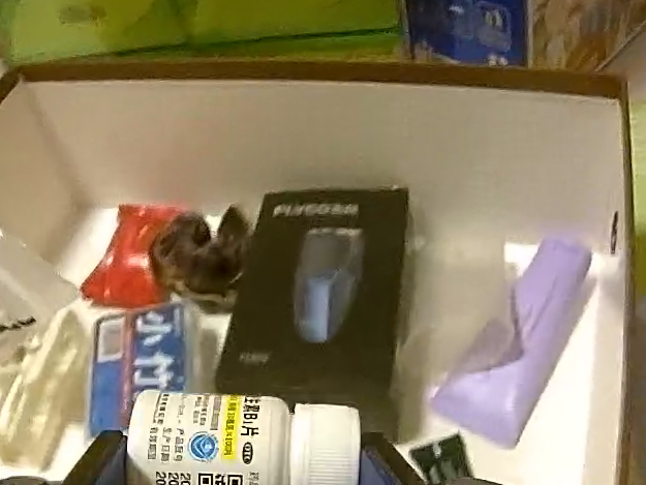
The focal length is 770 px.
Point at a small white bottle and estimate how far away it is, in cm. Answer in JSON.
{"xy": [205, 456], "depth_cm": 12.5}
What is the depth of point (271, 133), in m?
0.400
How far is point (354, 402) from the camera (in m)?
0.317
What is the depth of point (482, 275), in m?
0.387
